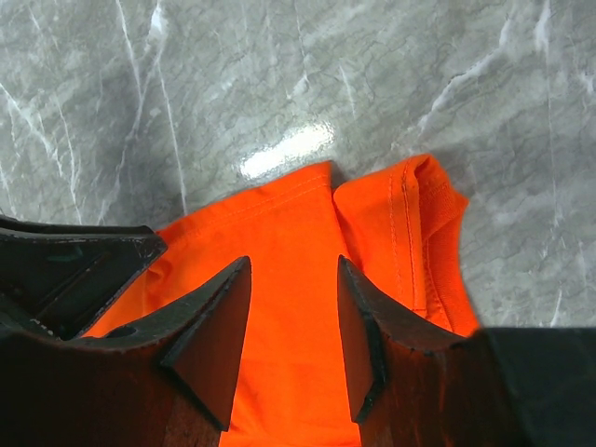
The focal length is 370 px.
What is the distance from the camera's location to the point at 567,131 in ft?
0.58

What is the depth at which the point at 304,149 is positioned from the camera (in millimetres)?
222

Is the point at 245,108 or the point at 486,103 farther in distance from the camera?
the point at 245,108

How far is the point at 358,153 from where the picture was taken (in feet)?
0.70

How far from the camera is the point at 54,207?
303 millimetres

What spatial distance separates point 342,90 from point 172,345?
0.572 feet

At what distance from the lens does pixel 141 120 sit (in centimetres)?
25.4

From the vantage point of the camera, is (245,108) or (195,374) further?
(245,108)

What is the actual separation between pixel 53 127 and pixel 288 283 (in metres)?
0.22

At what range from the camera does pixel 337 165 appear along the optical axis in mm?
218

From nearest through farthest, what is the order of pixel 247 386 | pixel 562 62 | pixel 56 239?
pixel 562 62 → pixel 56 239 → pixel 247 386

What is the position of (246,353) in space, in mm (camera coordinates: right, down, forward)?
(-40, 90, 249)

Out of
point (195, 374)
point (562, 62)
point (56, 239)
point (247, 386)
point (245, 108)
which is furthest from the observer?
point (247, 386)

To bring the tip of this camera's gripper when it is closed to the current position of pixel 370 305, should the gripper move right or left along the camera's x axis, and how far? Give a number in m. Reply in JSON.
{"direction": "right", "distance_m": 0.022}

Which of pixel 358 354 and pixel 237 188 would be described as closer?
pixel 358 354

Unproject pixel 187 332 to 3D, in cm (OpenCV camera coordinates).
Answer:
(-2.5, 2.3, 7.7)

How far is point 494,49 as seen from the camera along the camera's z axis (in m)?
0.18

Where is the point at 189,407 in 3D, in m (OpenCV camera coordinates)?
(-0.024, 0.039, 0.076)

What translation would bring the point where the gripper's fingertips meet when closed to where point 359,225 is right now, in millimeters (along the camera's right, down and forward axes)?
(34, -16, 42)

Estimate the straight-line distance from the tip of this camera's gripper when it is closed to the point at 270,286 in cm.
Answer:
8.1

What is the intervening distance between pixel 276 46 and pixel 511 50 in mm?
124

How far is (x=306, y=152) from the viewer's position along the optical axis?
8.73 inches

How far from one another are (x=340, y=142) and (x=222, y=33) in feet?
0.32

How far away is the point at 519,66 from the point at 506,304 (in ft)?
0.42

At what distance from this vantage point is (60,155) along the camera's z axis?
286 mm

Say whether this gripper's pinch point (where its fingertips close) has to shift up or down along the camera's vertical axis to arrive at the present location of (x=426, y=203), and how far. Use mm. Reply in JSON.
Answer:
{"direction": "up", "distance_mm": 28}

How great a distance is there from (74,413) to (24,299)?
187 mm
